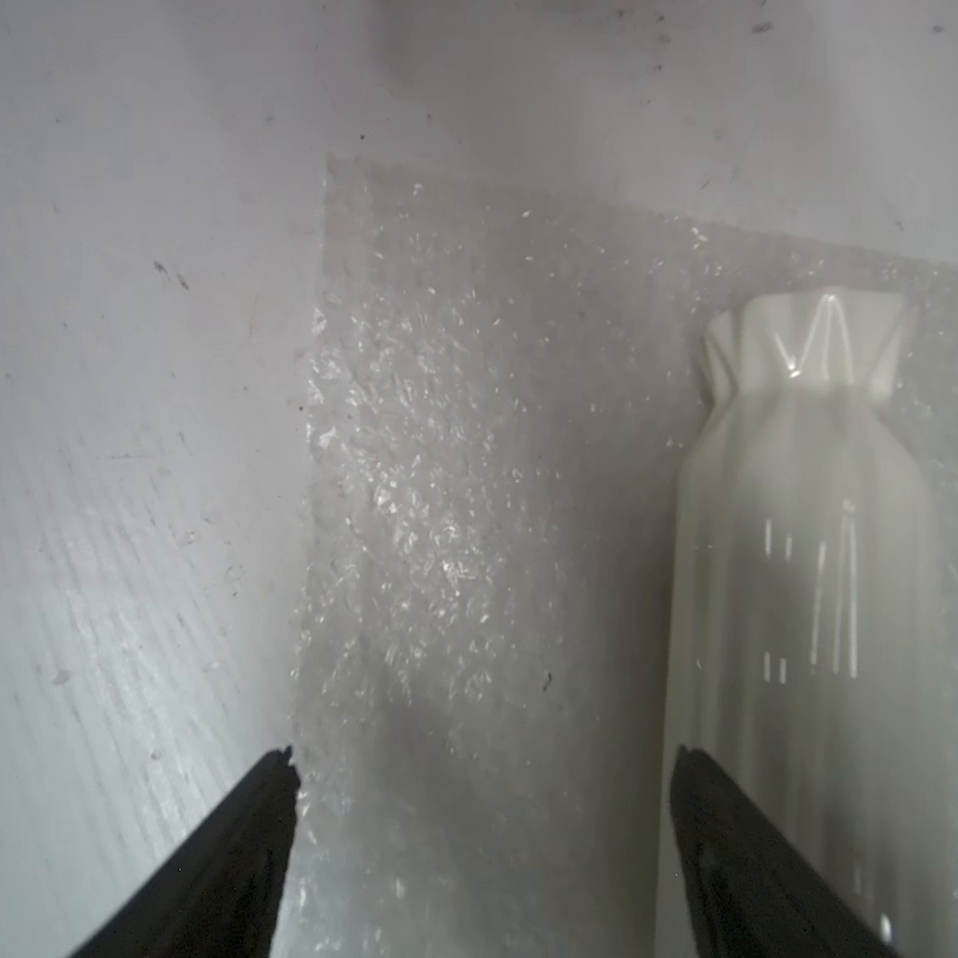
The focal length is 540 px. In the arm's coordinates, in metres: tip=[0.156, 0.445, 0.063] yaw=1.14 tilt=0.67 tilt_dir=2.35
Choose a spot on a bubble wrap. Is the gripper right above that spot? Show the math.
Bubble wrap: at (430, 500)
Where the gripper would land: (437, 705)
Gap right in the picture ≈ -0.003 m
Gap up in the picture ≈ 0.052 m
Picture right, in the arm's axes = (cos(yaw), sin(yaw)) = (cos(1.14), sin(1.14)) = (0.418, 0.909)
Picture up, in the arm's axes = (-sin(yaw), cos(yaw)) = (-0.909, 0.418)
Move = gap right × picture right + gap up × picture up = -0.003 × (0.418, 0.909) + 0.052 × (-0.909, 0.418) = (-0.049, 0.019) m
New position = tip + move = (0.156, 0.445) + (-0.049, 0.019) = (0.107, 0.464) m
Distance to move = √((-0.049)² + 0.019²) = 0.053 m
Lined up (within 0.02 m)? 0.053 ≥ 0.02, so no
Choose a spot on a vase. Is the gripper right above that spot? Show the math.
Vase: at (803, 537)
Where the gripper would land: (437, 705)
Gap right in the picture ≈ 0.081 m
Gap up in the picture ≈ 0.042 m
Picture right, in the arm's axes = (cos(yaw), sin(yaw)) = (cos(1.14), sin(1.14)) = (0.418, 0.909)
Picture up, in the arm's axes = (-sin(yaw), cos(yaw)) = (-0.909, 0.418)
Move = gap right × picture right + gap up × picture up = 0.081 × (0.418, 0.909) + 0.042 × (-0.909, 0.418) = (-0.004, 0.091) m
New position = tip + move = (0.156, 0.445) + (-0.004, 0.091) = (0.152, 0.536) m
Distance to move = √((-0.004)² + 0.091²) = 0.091 m
Lined up (within 0.02 m)? 0.091 ≥ 0.02, so no
